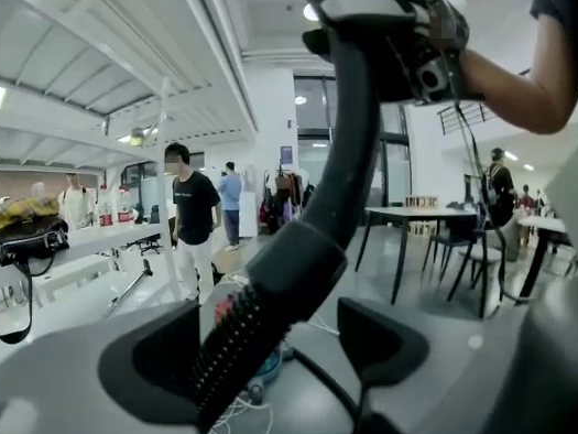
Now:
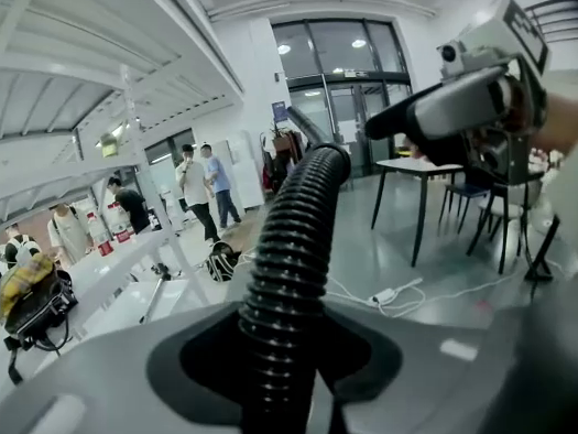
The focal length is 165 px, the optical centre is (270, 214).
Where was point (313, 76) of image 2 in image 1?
[321, 128]
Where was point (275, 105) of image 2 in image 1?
[283, 148]
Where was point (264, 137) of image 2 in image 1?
[268, 174]
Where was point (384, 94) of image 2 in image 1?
[384, 152]
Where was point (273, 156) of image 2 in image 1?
[273, 193]
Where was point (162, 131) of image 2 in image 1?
hidden
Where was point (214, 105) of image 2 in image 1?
[229, 136]
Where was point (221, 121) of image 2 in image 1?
[232, 153]
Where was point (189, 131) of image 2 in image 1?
[202, 155]
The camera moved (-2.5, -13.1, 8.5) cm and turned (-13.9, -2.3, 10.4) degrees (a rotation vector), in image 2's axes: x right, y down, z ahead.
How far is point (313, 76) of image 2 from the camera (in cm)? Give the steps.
Same point in image 1: (321, 128)
Lens distortion: too large to triangulate
Depth ≈ 338.9 cm
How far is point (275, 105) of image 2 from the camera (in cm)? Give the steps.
Same point in image 1: (283, 148)
Lens distortion: too large to triangulate
Depth ≈ 346.9 cm
